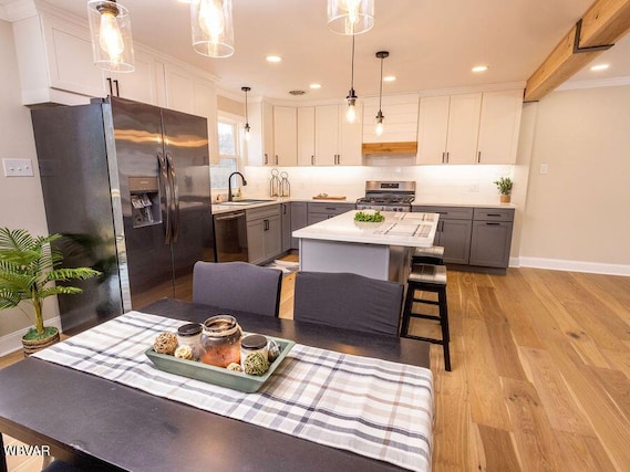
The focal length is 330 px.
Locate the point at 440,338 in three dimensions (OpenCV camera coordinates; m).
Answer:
(0.99, 0.82, 2.64)

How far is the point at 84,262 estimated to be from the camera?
97.6 inches

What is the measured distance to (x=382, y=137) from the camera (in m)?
4.83

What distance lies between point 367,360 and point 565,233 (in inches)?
182

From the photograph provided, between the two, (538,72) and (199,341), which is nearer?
(199,341)

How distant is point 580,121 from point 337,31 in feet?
14.6

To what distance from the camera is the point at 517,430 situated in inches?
68.3

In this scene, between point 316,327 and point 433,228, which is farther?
point 433,228

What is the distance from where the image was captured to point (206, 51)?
1.10m

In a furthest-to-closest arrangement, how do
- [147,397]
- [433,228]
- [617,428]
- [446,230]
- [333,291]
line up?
1. [446,230]
2. [433,228]
3. [617,428]
4. [333,291]
5. [147,397]

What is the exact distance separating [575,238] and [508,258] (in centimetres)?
100

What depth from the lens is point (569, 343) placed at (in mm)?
2608

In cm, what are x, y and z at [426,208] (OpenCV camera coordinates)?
(149, -37, 444)

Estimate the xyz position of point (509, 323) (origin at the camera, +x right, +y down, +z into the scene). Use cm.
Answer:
(171, 77, 294)

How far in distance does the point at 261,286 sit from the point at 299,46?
2436 mm

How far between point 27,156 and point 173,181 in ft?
3.39

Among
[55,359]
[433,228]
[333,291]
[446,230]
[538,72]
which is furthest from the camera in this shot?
[446,230]

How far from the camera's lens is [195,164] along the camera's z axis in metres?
2.93

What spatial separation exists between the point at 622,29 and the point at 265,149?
3.88 m

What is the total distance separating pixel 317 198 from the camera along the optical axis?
537 centimetres

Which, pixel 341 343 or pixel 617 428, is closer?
pixel 341 343

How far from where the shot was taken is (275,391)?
0.85 meters

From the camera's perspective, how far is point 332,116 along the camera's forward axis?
5.06 metres
